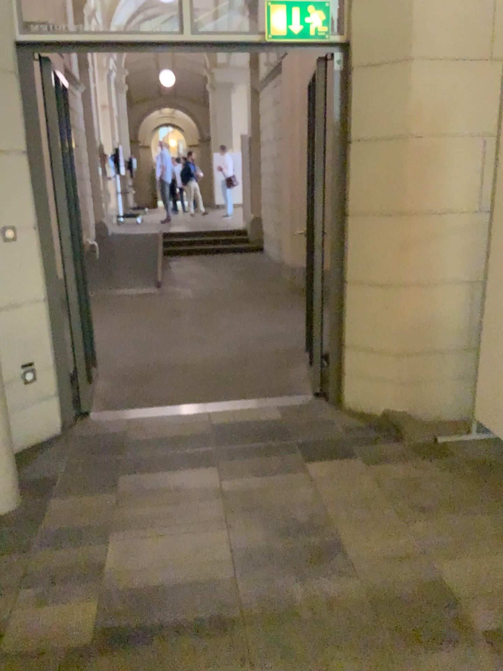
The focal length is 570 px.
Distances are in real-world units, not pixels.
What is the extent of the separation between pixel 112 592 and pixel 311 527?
85 centimetres

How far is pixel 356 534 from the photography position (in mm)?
2357

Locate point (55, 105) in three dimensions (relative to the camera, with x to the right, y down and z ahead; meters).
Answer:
(-1.12, -1.28, 3.25)

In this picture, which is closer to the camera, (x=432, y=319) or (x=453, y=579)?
(x=453, y=579)

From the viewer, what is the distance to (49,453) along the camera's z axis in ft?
10.2

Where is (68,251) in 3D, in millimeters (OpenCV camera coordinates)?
(-1101, -462, 3414)

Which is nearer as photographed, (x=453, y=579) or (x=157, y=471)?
(x=453, y=579)

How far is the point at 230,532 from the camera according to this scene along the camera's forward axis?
2.40 m

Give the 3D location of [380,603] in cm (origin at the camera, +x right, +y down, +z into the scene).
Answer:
(45, 96, 198)

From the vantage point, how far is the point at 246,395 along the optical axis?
3885 mm

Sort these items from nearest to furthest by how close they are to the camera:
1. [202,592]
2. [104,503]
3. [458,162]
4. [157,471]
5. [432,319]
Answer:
[202,592], [104,503], [157,471], [458,162], [432,319]

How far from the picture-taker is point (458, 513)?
8.13 feet

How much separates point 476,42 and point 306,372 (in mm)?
2369

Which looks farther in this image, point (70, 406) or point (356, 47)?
point (70, 406)

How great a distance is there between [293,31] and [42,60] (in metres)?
1.39

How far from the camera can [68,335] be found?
3.44m

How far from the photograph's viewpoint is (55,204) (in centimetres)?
324

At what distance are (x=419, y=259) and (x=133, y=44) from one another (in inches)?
78.5

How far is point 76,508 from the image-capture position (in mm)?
2580

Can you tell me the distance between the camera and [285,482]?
2779 mm

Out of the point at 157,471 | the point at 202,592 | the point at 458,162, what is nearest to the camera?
the point at 202,592

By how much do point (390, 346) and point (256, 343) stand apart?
1.80m

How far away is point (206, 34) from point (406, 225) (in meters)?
1.52
